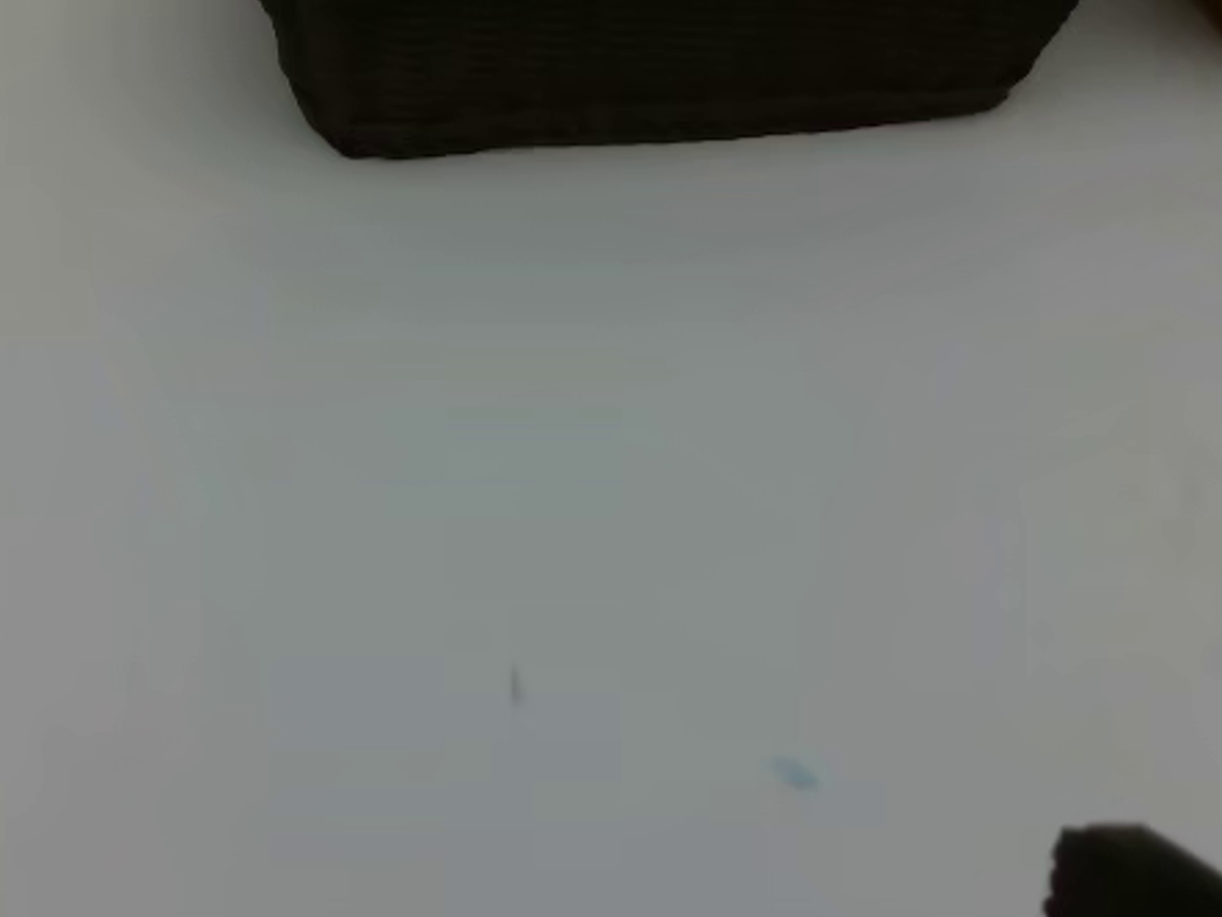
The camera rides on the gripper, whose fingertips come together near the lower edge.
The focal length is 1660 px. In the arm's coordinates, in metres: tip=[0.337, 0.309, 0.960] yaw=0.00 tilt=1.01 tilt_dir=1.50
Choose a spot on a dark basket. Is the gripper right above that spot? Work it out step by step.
Dark basket: pixel (667, 4)
Where the gripper would land: below the image
Offset right in the image ≈ 0.081 m
Offset up in the image ≈ 0.343 m
Image right, in the arm's axes = (cos(yaw), sin(yaw)) = (cos(0.00), sin(0.00)) = (1.000, 0.000)
Image up, in the arm's axes = (-sin(yaw), cos(yaw)) = (0.000, 1.000)
Move = offset right × image right + offset up × image up = 0.081 × (1.000, 0.000) + 0.343 × (0.000, 1.000) = (0.081, 0.343) m
New position = tip + move = (0.337, 0.309) + (0.081, 0.343) = (0.418, 0.652) m
Length of the move = √(0.081² + 0.343²) = 0.352 m
Lined up (within 0.02 m)? 0.352 ≥ 0.02, so no
